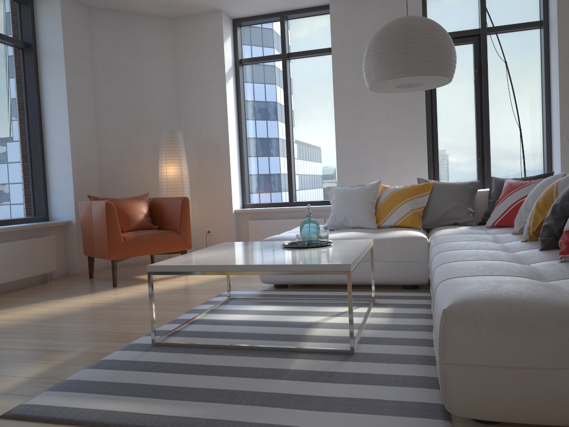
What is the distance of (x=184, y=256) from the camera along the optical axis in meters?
2.93

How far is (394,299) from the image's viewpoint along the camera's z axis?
3.42 meters

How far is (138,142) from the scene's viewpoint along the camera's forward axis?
19.4 ft

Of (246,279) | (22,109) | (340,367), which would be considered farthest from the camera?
(22,109)

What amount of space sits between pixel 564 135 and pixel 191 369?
4.52m

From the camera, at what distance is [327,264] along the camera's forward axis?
2363 mm

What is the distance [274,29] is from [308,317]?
4.35 m

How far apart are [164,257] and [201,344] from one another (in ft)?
12.0

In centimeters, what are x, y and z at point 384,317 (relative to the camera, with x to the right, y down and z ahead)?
(60, 63, 298)

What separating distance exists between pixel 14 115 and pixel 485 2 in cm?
520

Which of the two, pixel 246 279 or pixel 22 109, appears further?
pixel 22 109

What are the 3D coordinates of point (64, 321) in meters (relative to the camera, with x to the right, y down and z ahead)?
(-1.49, 0.73, 3.33)

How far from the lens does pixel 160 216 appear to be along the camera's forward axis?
17.1 feet

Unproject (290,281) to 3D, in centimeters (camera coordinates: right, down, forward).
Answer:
(5, 55, 396)

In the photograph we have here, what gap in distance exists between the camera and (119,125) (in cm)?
579

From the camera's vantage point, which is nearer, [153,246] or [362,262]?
[362,262]

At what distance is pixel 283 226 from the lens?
19.4ft

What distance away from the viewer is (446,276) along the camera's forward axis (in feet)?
6.86

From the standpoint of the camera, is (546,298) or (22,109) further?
(22,109)

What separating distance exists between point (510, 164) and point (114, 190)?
4570mm

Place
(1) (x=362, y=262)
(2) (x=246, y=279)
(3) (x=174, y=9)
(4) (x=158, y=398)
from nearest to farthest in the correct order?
(4) (x=158, y=398)
(1) (x=362, y=262)
(2) (x=246, y=279)
(3) (x=174, y=9)

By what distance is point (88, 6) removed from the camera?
5.60 meters

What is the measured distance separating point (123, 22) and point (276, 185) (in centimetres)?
266
